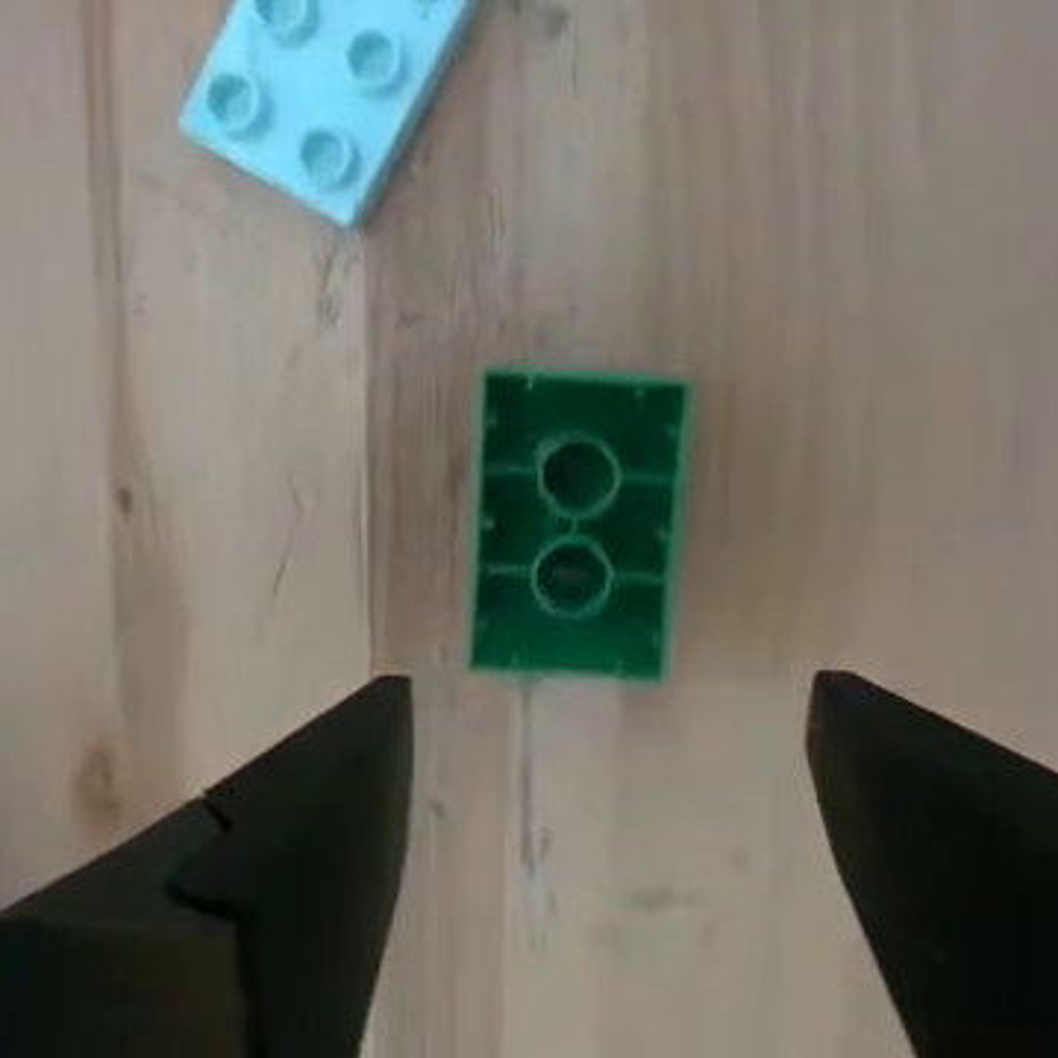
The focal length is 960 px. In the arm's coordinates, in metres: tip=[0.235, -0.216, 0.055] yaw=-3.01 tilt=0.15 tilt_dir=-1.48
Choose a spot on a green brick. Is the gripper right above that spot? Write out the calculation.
Green brick: at (583, 427)
Where the gripper would land: (580, 609)
Offset right in the picture ≈ 0.000 m
Offset up in the picture ≈ 0.028 m
Picture right, in the arm's axes = (cos(yaw), sin(yaw)) = (cos(-3.01), sin(-3.01)) = (-0.991, -0.131)
Picture up, in the arm's axes = (-sin(yaw), cos(yaw)) = (0.131, -0.991)
Move = offset right × picture right + offset up × picture up = 0.000 × (-0.991, -0.131) + 0.028 × (0.131, -0.991) = (0.004, -0.028) m
New position = tip + move = (0.235, -0.216) + (0.004, -0.028) = (0.239, -0.244) m
Length of the move = √(0.004² + (-0.028)²) = 0.028 m
Lined up (within 0.02 m)? 0.028 ≥ 0.02, so no
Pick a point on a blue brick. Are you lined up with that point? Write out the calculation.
Blue brick: at (315, 86)
Where the gripper would land: (580, 609)
Offset right in the picture ≈ -0.042 m
Offset up in the picture ≈ 0.081 m
Picture right, in the arm's axes = (cos(yaw), sin(yaw)) = (cos(-3.01), sin(-3.01)) = (-0.991, -0.131)
Picture up, in the arm's axes = (-sin(yaw), cos(yaw)) = (0.131, -0.991)
Move = offset right × picture right + offset up × picture up = -0.042 × (-0.991, -0.131) + 0.081 × (0.131, -0.991) = (0.052, -0.075) m
New position = tip + move = (0.235, -0.216) + (0.052, -0.075) = (0.287, -0.291) m
Length of the move = √(0.052² + (-0.075)²) = 0.091 m
Lined up (within 0.02 m)? 0.091 ≥ 0.02, so no
